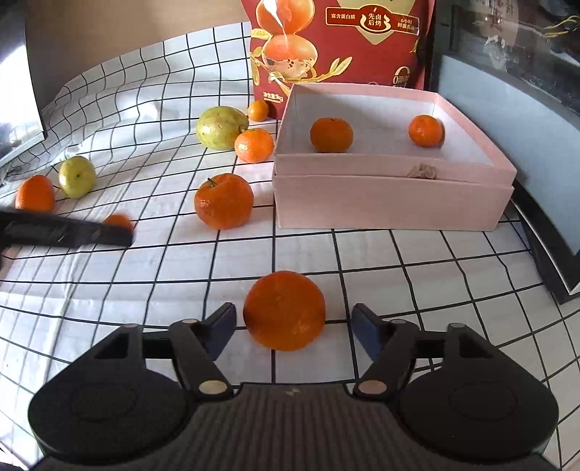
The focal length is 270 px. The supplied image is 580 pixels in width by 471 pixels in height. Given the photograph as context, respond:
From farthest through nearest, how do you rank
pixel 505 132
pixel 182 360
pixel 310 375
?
pixel 505 132, pixel 310 375, pixel 182 360

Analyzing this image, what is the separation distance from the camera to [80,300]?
0.592ft

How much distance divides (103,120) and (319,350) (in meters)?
0.51

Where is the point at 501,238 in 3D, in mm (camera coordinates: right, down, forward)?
(193, -5, 195)

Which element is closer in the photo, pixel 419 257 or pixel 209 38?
pixel 419 257

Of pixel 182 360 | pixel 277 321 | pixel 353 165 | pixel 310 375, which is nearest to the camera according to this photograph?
pixel 182 360

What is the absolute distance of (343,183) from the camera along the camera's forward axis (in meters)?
0.18

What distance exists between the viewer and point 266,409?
0.05 meters

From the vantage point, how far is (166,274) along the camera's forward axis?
0.20m

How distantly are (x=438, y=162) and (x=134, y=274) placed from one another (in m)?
0.25

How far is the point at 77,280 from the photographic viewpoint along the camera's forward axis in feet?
0.64

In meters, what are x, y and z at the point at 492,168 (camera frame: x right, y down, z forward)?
(0.152, -0.058, 0.159)

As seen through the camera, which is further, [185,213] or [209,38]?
[209,38]

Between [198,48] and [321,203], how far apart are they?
37.6cm

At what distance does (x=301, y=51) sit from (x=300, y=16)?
51 millimetres

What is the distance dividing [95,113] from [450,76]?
1.917 feet

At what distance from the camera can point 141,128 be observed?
1.167 ft

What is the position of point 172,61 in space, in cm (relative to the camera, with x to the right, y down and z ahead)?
(-20.8, -31.6, 35.6)

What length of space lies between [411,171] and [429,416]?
0.16m

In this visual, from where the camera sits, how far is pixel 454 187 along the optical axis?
0.17 metres

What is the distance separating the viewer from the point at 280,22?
26.2cm

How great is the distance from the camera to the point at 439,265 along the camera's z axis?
0.18 metres

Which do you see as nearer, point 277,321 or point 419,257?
point 277,321
